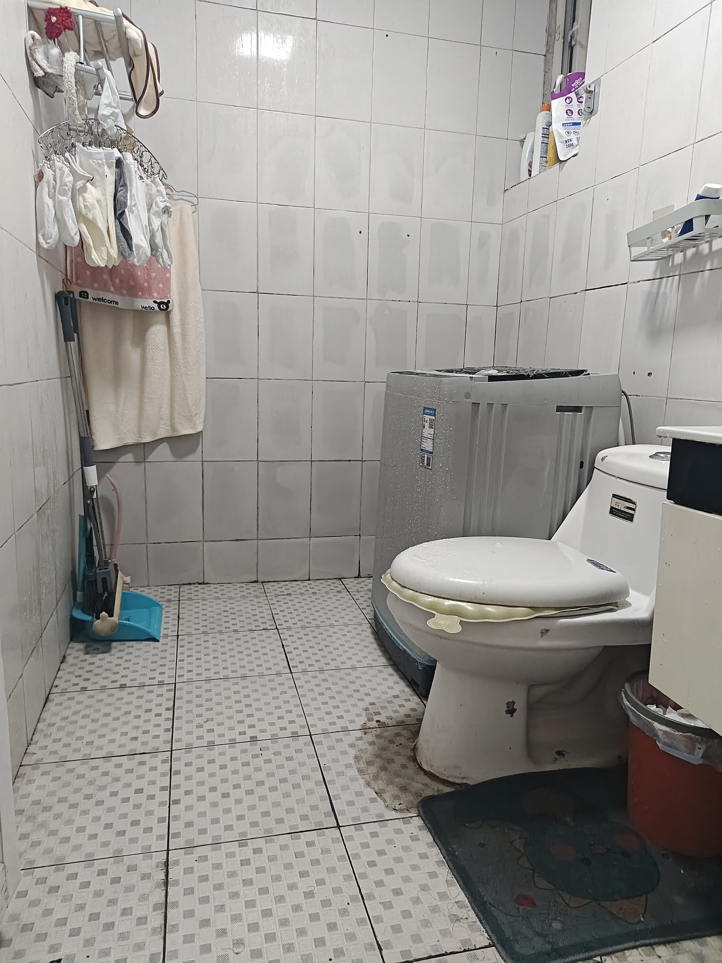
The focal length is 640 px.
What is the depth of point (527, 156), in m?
2.298
